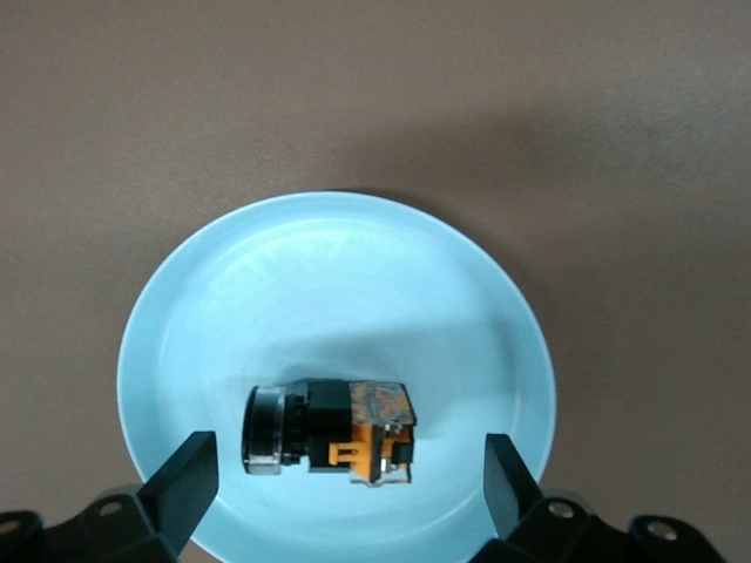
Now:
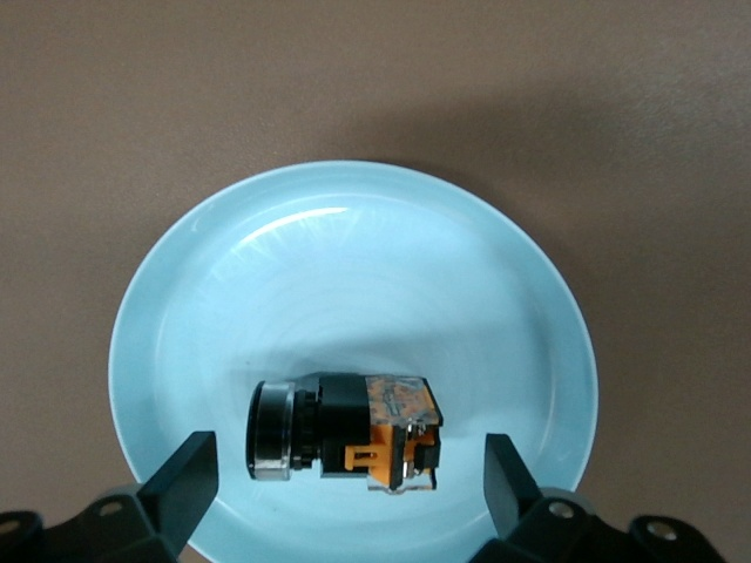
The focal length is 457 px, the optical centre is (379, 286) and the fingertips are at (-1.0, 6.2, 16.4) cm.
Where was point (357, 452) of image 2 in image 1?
[340, 449]
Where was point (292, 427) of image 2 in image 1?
[283, 427]
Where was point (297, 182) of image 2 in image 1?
[288, 209]
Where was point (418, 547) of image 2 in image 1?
[398, 537]
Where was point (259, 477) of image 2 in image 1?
[253, 472]
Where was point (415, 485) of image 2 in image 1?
[393, 478]
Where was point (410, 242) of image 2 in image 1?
[389, 261]
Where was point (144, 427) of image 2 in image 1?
[149, 428]
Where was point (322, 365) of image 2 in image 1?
[310, 371]
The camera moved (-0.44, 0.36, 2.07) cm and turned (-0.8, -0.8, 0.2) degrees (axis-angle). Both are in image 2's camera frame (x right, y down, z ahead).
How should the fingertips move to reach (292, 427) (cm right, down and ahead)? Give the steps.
Match in image 1: (283, 427)
Lens distortion: small
Without the rotation = (283, 427) rotated by (0.8, 0.8, -0.2) degrees = (291, 420)
Shift in y = 420 − 427 = -7 px, too small to triangulate
Depth by eye ≈ 15.7 cm
Right of the camera = (x − centre x) × depth ÷ focal length = (292 − 379) × 15.7 ÷ 457 = -3.0 cm
Down from the camera = (y − centre y) × depth ÷ focal length = (427 − 286) × 15.7 ÷ 457 = 4.8 cm
From the fingertips = (right, down, depth) − fingertips = (-3.0, 4.8, 15.7) − (-1.0, 6.2, 16.4) = (-2.0, -1.4, -0.7) cm
Between the fingers? maybe
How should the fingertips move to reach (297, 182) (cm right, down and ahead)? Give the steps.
Match in image 1: (288, 209)
Lens distortion: small
Without the rotation = (288, 209) rotated by (0.8, 0.8, -0.2) degrees = (294, 203)
Shift in y = 203 − 182 = 21 px
Pixels from centre = 203 − 286 = -83 px
Depth = (focal length × move down − pixels from centre × move ahead) ÷ shift = (457 × 0.36 − (-83) × 2.07) ÷ 21 = (164.52 − (-171.81)) ÷ 21 = 336.33 ÷ 21 = 16.0 cm
Right of the camera = (x − centre x) × depth ÷ focal length = (297 − 379) × 16.0 ÷ 457 = -2.9 cm
Down from the camera = (y − centre y) × depth ÷ focal length = (182 − 286) × 16.0 ÷ 457 = -3.6 cm
From the fingertips = (right, down, depth) − fingertips = (-2.9, -3.6, 16.0) − (-1.0, 6.2, 16.4) = (-1.9, -9.8, -0.4) cm
Between the fingers? no
